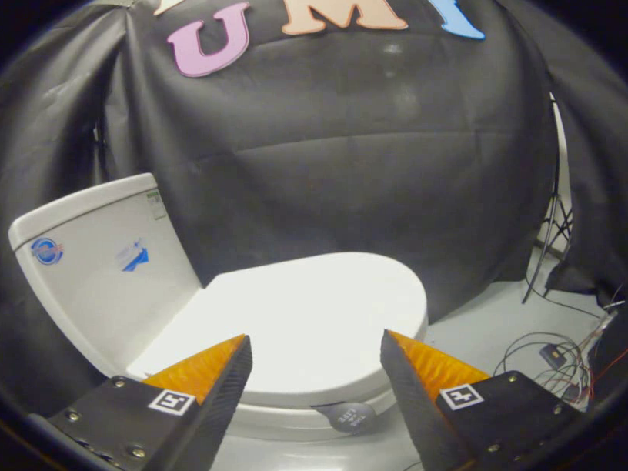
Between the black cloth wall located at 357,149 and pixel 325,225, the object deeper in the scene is pixel 325,225.
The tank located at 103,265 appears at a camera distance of 28.9 cm.
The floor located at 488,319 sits 63.5 cm from the camera.
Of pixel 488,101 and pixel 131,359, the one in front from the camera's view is pixel 131,359.
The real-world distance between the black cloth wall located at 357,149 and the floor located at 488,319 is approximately 71.7 cm.
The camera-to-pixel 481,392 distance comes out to 6.1 cm.
